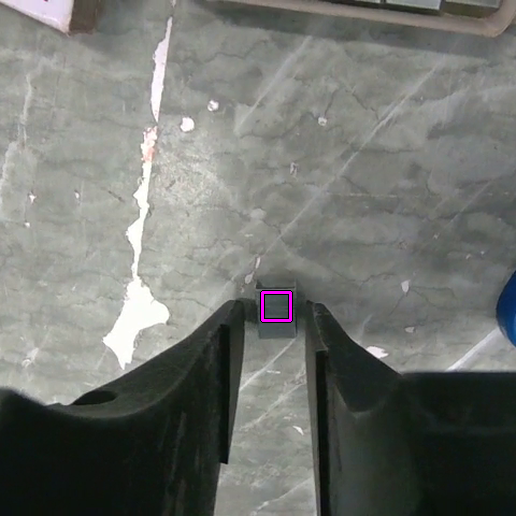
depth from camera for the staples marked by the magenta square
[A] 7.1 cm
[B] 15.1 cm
B
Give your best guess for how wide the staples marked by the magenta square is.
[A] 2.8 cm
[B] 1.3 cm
B
